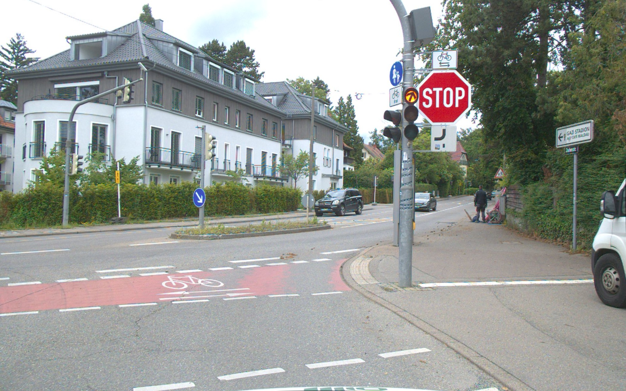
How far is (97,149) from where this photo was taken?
3530 cm

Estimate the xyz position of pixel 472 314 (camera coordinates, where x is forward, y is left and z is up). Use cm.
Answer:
(683, -200, -151)

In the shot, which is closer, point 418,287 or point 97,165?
point 418,287

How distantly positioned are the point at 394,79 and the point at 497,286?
378 cm

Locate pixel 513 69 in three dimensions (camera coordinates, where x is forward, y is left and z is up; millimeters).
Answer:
(19122, -7105, 4237)

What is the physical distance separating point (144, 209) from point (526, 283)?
23.3m

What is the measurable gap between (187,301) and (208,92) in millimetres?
36533

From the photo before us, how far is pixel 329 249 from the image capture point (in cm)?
1443

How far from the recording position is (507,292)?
844 centimetres

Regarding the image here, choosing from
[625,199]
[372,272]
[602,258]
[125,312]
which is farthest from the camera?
[372,272]

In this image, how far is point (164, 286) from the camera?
847 cm

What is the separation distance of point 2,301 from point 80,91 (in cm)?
3413

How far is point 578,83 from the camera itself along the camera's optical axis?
1436cm

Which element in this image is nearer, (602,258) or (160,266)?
(602,258)

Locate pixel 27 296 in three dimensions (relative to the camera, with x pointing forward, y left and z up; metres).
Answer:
(7.58, 4.18, -1.42)

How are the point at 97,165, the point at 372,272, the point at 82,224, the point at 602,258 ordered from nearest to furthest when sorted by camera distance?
the point at 602,258 < the point at 372,272 < the point at 82,224 < the point at 97,165

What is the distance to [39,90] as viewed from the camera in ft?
127

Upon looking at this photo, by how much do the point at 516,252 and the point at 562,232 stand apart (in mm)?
2990

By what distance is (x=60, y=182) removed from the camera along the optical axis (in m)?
30.3

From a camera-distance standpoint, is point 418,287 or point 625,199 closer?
point 625,199

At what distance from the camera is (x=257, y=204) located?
3598 cm

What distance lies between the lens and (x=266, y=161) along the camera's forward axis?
51353mm

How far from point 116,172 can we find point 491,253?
84.6ft
